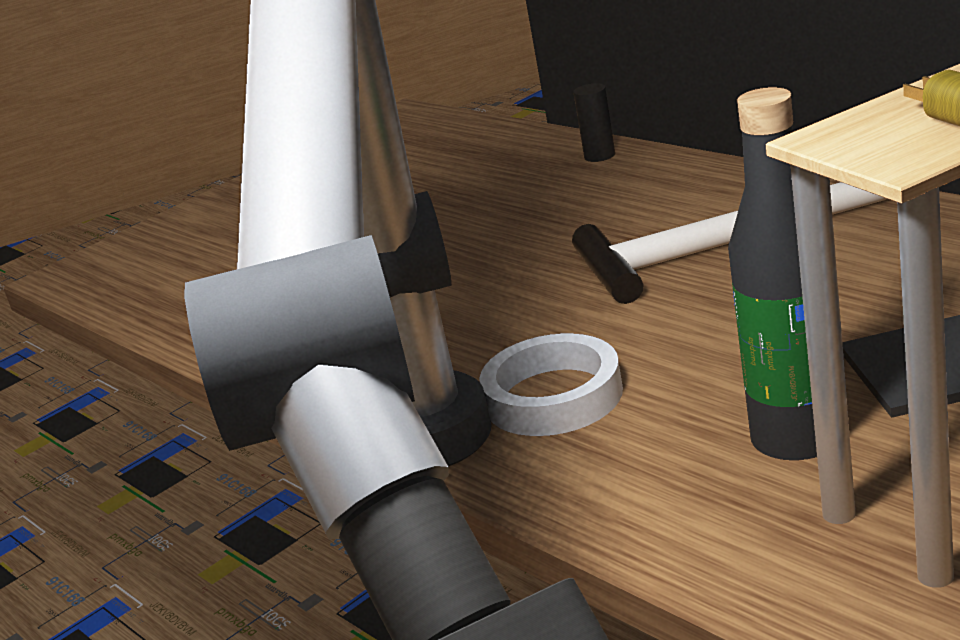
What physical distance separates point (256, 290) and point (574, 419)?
48.0 centimetres

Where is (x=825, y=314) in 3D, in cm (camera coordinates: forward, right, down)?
(73.6, 18.5, -0.3)

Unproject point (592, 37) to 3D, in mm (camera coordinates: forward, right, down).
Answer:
(1724, 141, -355)

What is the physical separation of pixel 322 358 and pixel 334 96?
0.144 m

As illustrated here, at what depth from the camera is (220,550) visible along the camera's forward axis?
2.336 meters

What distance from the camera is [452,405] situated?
36.76 inches

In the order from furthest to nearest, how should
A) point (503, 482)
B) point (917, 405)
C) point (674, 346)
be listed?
1. point (674, 346)
2. point (503, 482)
3. point (917, 405)

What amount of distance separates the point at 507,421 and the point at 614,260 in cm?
21.2

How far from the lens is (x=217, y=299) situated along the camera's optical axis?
487 mm

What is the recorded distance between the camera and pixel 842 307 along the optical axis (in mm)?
1021

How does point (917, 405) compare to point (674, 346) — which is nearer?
point (917, 405)

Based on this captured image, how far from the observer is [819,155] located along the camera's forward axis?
0.673m

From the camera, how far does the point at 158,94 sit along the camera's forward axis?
384.6 cm

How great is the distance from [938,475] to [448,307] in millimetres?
521

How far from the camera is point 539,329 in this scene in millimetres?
1081

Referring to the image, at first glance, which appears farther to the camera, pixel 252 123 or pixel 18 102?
pixel 18 102

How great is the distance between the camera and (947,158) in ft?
2.105

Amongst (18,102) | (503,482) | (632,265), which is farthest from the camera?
(18,102)

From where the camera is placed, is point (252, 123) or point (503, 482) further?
point (503, 482)

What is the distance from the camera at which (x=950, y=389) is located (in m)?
0.887

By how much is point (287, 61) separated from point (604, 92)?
0.793 metres

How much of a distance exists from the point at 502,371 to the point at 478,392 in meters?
0.056

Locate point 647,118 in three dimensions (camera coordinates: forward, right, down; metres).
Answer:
(1.717, 0.210, -0.252)
